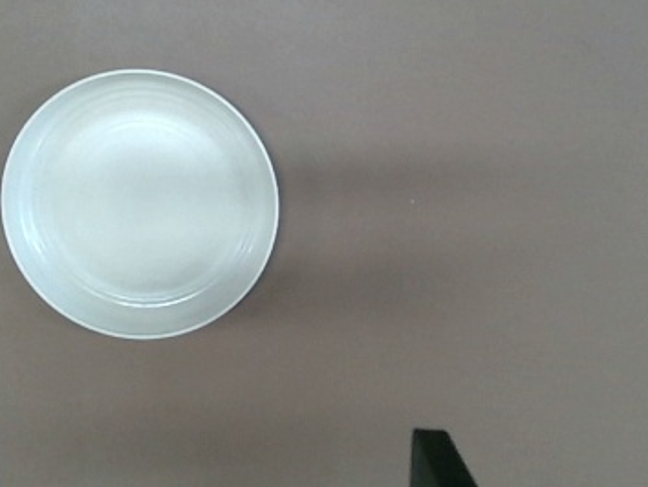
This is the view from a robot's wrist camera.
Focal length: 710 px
Which way is the beige plate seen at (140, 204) from the hand, and how far along each of the hand's axes?
Answer: 72mm left, then 4mm up, then 368mm forward
